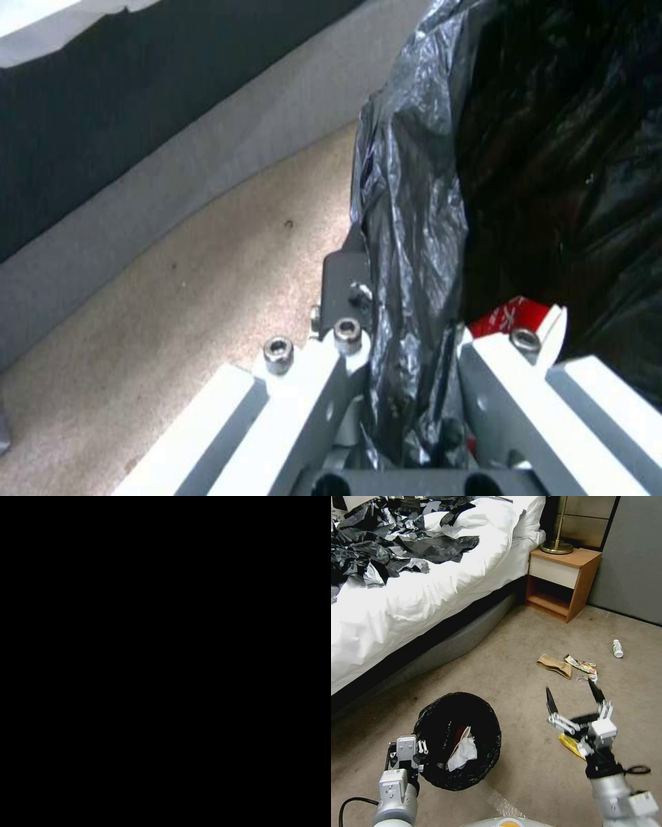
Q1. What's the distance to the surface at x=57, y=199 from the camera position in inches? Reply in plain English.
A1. The z-distance from the camera to the surface at x=57, y=199 is 14.5 inches.

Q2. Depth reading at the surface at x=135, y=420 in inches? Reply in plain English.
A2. The surface at x=135, y=420 sits 17.9 inches from the camera.

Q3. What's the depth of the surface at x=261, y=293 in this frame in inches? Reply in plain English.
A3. The surface at x=261, y=293 has a depth from the camera of 20.9 inches.

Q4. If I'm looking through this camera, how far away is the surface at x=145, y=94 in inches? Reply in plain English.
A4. As far as I can tell, the surface at x=145, y=94 is 14.8 inches from the camera.

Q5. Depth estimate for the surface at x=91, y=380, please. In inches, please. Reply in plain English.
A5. The distance between the camera and the surface at x=91, y=380 comes out to 19.4 inches.

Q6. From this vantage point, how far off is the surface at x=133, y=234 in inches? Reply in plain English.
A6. Seen from the camera, the surface at x=133, y=234 lies at a depth of 22.1 inches.

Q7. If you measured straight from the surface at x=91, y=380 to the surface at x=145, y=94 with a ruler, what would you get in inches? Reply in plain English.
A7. Going straight from the surface at x=91, y=380 to the surface at x=145, y=94 covers 13.2 inches.

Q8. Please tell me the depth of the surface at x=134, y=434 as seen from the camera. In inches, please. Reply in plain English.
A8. The scene depth at the surface at x=134, y=434 is 17.5 inches.

